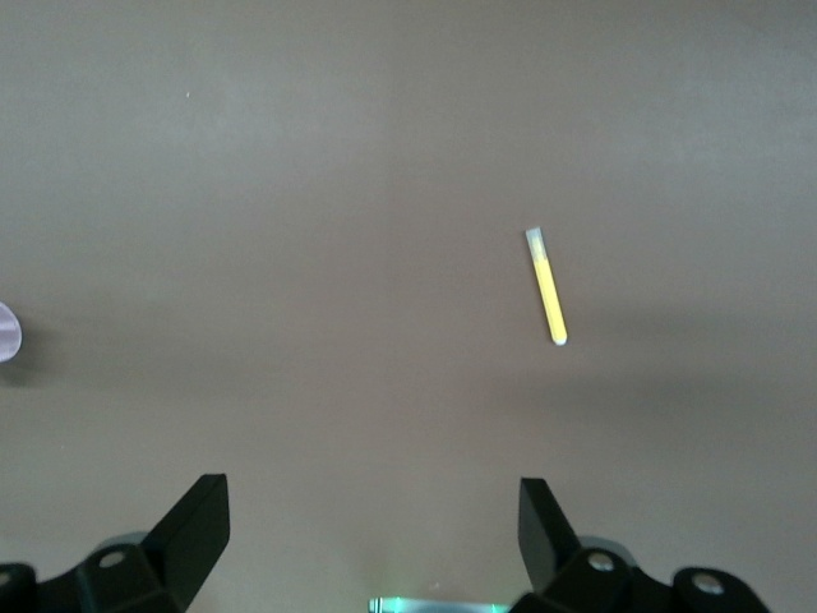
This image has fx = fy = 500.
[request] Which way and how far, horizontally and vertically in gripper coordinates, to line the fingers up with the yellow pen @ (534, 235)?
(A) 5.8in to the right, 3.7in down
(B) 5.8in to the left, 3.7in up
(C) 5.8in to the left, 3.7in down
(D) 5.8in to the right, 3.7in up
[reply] (D) 5.8in to the right, 3.7in up
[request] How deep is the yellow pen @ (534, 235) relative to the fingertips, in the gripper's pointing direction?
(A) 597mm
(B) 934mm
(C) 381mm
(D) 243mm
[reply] (C) 381mm
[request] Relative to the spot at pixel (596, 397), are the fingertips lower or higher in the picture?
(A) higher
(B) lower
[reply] (B) lower
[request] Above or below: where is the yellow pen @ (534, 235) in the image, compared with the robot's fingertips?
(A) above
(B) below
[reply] (A) above
